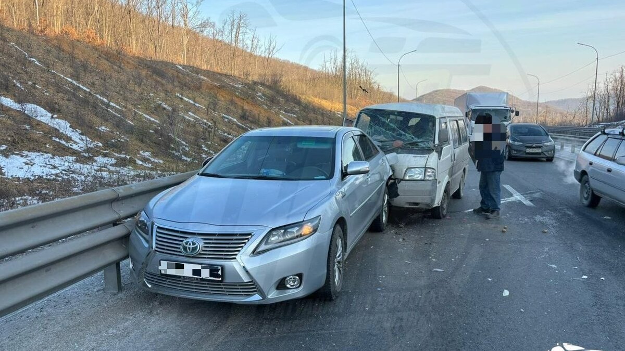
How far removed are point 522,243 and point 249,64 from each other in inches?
1676

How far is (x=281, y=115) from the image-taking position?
31922mm

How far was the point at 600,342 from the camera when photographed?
3465mm

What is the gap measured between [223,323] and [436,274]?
2.58 meters

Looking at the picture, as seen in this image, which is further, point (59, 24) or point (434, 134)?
point (59, 24)

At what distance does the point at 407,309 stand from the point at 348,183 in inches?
59.8

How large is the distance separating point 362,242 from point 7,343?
4.33 meters

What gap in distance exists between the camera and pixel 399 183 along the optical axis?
23.5ft

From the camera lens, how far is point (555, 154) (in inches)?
867

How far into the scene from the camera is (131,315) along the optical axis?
386 centimetres

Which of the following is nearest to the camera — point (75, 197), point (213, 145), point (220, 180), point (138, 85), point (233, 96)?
point (75, 197)

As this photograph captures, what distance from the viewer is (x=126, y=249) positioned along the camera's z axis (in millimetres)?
4297

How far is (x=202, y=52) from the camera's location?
4109 cm

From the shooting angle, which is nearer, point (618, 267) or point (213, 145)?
point (618, 267)

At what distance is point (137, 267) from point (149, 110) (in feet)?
51.7

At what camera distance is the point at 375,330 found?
366 centimetres

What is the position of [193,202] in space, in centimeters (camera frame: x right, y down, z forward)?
(-112, 25, 409)

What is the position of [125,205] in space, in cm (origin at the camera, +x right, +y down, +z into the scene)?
(-191, 31, 444)

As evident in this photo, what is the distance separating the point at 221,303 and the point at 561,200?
8326 mm

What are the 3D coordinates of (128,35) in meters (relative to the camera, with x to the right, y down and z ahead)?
(-13.27, -10.13, 31.52)

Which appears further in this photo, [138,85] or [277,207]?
[138,85]

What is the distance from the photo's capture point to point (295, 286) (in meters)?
3.75

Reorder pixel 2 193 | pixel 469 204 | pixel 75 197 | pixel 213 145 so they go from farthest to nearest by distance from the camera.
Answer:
pixel 213 145
pixel 469 204
pixel 2 193
pixel 75 197
